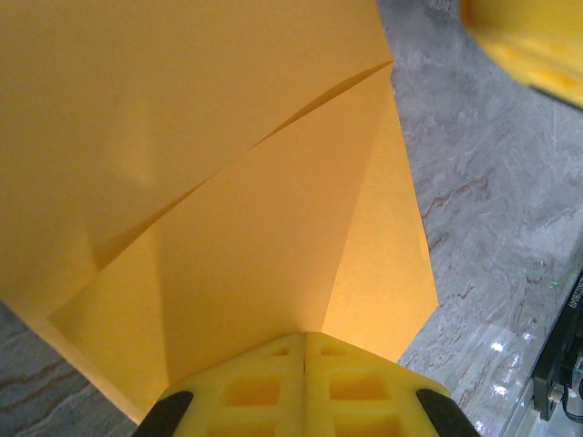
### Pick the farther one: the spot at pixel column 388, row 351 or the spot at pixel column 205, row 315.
the spot at pixel column 388, row 351

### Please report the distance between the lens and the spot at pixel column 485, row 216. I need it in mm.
approximately 161 mm

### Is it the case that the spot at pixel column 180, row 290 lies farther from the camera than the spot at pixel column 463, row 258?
no

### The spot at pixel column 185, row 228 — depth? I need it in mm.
approximately 67 mm

